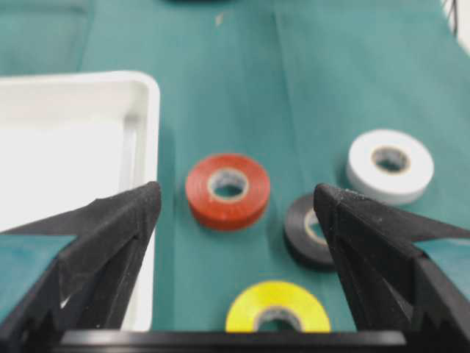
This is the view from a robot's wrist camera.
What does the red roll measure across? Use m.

Probably around 0.073m.

